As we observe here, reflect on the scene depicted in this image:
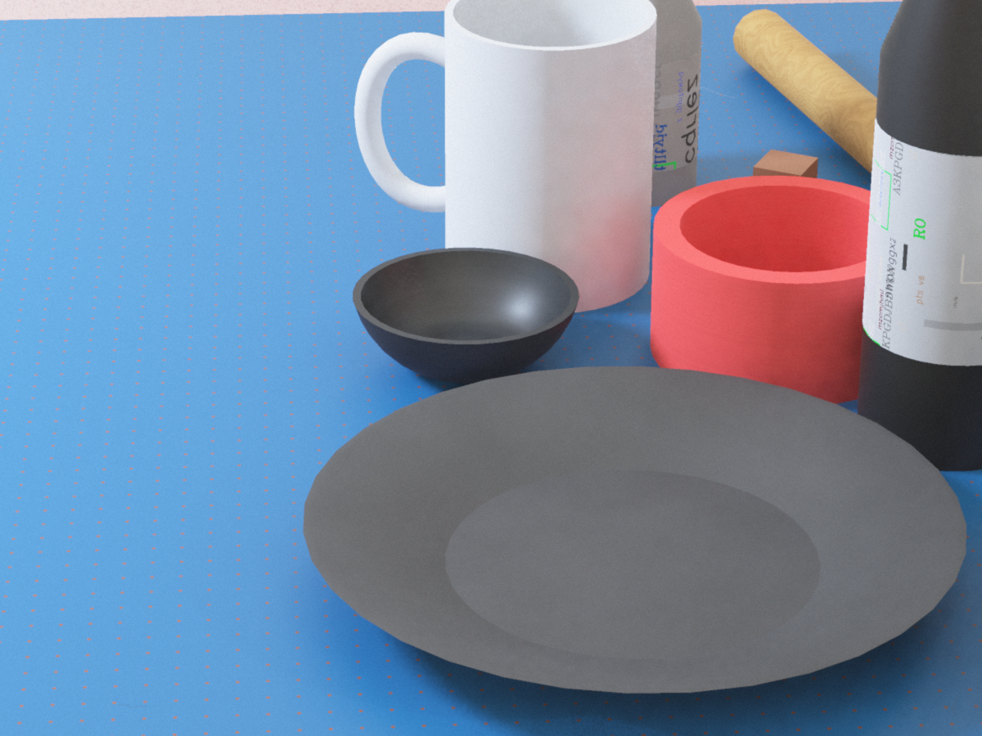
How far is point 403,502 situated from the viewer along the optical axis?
1002 mm

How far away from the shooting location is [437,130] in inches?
51.71

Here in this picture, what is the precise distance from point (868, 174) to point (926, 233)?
266mm

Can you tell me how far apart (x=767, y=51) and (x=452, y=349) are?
330 millimetres

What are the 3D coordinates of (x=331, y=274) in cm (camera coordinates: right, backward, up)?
(-6.1, -118.4, 3.6)

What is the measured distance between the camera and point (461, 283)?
3.741ft

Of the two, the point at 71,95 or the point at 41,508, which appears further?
the point at 71,95

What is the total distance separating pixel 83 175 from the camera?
49.96 inches

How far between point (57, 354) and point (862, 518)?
30.9 centimetres

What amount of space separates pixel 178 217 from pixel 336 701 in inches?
14.23

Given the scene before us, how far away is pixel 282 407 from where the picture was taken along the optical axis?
1085 mm

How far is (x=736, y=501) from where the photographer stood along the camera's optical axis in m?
1.02

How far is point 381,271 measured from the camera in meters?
1.12

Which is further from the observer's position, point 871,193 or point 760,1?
point 760,1

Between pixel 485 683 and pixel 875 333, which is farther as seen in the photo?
pixel 875 333

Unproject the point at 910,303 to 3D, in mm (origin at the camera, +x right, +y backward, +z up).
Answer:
(138, -1023, 21)

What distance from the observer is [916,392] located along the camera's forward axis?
103.5cm
